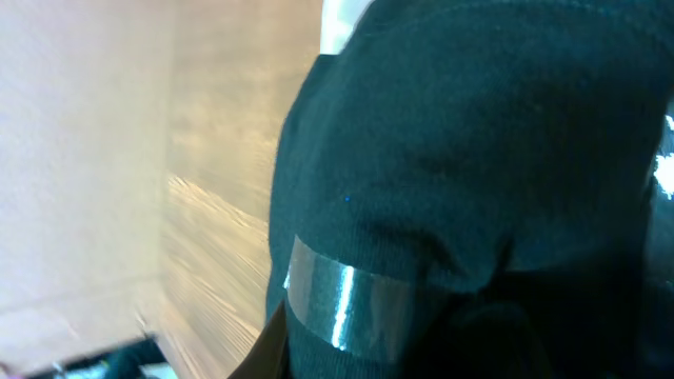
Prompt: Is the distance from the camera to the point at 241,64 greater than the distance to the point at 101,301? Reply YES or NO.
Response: NO

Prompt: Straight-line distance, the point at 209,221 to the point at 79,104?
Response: about 36.5 cm

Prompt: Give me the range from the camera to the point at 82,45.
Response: about 64.7 cm

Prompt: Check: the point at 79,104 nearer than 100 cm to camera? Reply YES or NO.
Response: YES

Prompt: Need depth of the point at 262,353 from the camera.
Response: about 6.1 cm

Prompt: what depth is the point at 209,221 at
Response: about 60.6 cm

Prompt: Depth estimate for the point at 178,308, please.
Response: about 71.1 cm

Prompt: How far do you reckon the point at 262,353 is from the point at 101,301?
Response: about 92.5 cm

